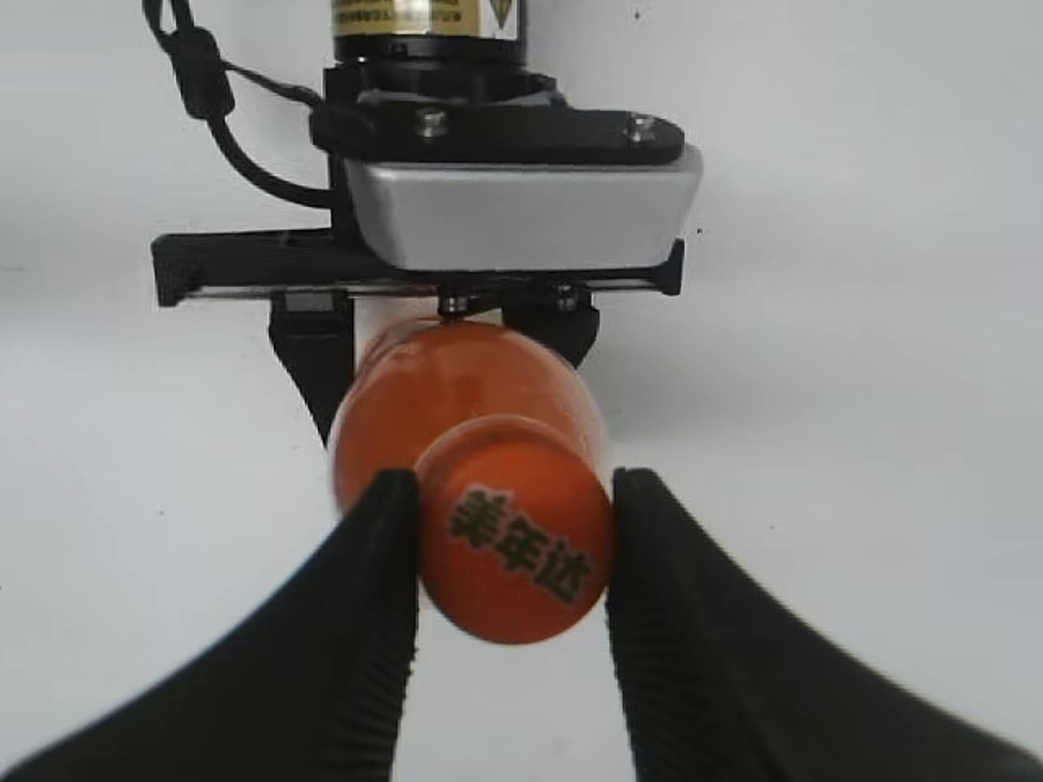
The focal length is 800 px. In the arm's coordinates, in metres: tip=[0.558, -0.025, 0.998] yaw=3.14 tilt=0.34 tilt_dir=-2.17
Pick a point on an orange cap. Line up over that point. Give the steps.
Orange cap: at (517, 551)
Where the gripper would land: (517, 530)
Offset right in the image ≈ -0.003 m
Offset up in the image ≈ 0.002 m
Image right, in the arm's axes = (cos(yaw), sin(yaw)) = (cos(3.14), sin(3.14)) = (-1.000, 0.002)
Image up, in the arm's axes = (-sin(yaw), cos(yaw)) = (-0.002, -1.000)
Move = offset right × image right + offset up × image up = -0.003 × (-1.000, 0.002) + 0.002 × (-0.002, -1.000) = (0.003, -0.002) m
Goal = tip + move = (0.558, -0.025) + (0.003, -0.002) = (0.561, -0.027) m
Distance to move = √(0.003² + (-0.002)²) = 0.004 m
Lined up already (within 0.02 m)? 0.004 < 0.02, so yes
